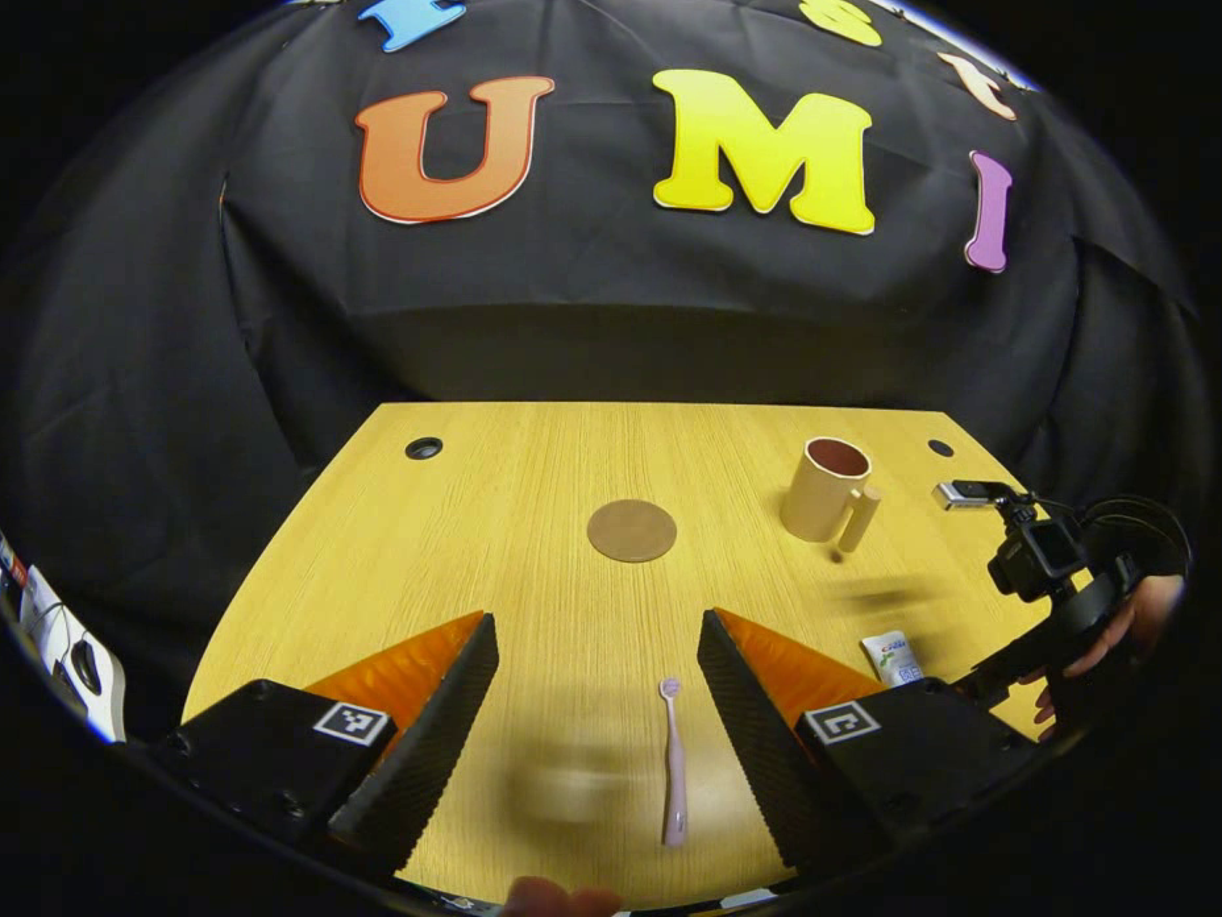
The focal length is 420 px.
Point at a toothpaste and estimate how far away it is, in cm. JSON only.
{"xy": [890, 656], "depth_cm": 26.5}
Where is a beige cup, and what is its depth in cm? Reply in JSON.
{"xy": [824, 489], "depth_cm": 37.2}
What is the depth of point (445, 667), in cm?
10.4
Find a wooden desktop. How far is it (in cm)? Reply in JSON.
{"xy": [504, 522], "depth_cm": 42.8}
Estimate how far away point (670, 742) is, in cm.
22.9
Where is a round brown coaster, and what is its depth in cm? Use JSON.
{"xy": [631, 530], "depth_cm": 41.9}
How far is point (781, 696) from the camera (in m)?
0.09
